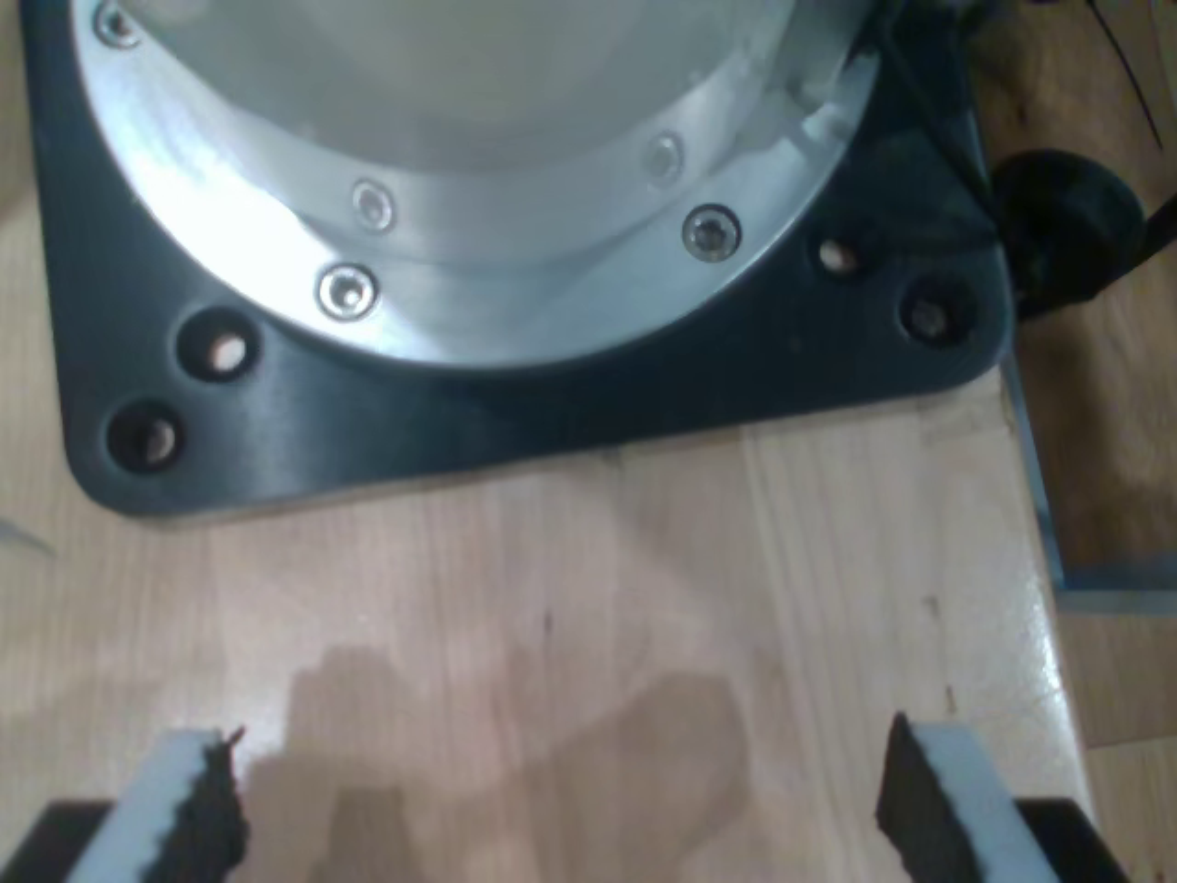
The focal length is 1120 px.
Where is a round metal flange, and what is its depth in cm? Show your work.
Location: (582, 275)
Opposite edges: (124, 174), (796, 221)
Span in the image = sqrt((796 - 124)^2 + (221 - 174)^2) = 674 px
Physical span ≈ 9.8 cm
Depth = focal length * physical span / span in the image = 1120 * 9.8 / 674 = 16.3 cm
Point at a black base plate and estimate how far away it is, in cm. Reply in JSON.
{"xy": [317, 422], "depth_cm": 17.2}
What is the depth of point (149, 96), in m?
0.165
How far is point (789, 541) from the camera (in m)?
0.175
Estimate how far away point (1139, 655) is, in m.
0.914
